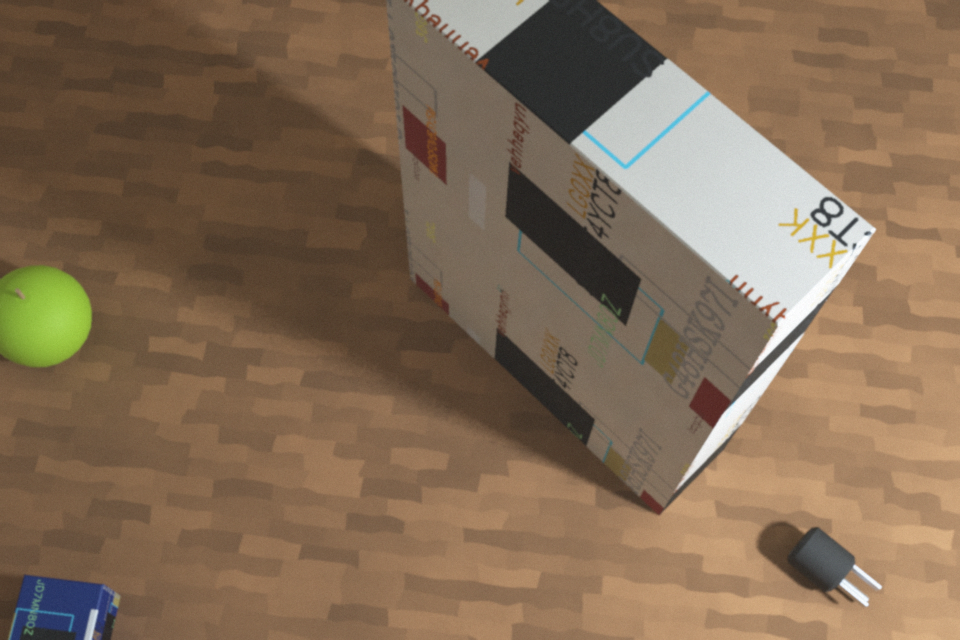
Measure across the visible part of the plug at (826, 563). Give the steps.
Real size ≈ 5.3 cm
Endpoints: (799, 541), (868, 598)
Size in pixels = √((868 − 799)² + (598 − 541)²) = 89 px
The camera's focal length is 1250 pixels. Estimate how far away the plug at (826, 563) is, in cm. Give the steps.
Distance from the camera = focal length × real size ÷ size in pixels = 1250 × 5.3 ÷ 89 = 74.4 cm
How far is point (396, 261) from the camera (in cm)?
78.8
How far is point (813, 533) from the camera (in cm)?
69.7
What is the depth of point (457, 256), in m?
0.681
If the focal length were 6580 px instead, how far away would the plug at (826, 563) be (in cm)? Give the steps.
Distance from the camera = focal length × real size ÷ size in pixels = 6580 × 5.3 ÷ 89 = 391.8 cm
